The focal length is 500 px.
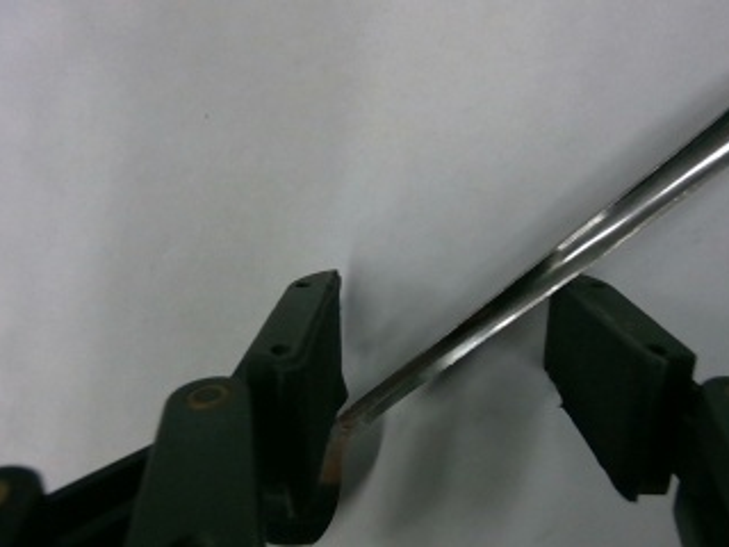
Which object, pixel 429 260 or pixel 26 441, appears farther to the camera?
pixel 26 441

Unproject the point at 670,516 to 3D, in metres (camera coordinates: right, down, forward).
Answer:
(0.067, 0.053, 0.102)

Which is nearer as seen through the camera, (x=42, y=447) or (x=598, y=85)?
(x=598, y=85)

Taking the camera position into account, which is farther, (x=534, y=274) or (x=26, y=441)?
(x=26, y=441)

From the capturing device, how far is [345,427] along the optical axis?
0.314 ft

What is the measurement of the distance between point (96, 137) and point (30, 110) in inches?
0.69

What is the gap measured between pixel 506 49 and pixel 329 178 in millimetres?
46

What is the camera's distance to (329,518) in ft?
0.32

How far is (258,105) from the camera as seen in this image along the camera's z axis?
11.0 centimetres

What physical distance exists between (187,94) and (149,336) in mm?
58

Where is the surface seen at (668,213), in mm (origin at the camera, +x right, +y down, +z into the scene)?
(62, -12, 96)

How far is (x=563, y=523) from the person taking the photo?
0.11 metres

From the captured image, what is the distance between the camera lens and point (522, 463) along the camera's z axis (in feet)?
0.36

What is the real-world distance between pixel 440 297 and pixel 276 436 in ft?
0.17

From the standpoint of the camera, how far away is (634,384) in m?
0.07

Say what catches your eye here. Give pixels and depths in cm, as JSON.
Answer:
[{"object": "rod", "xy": [618, 215], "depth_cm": 9.5}]

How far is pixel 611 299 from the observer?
0.254 feet

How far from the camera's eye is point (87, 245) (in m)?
0.12
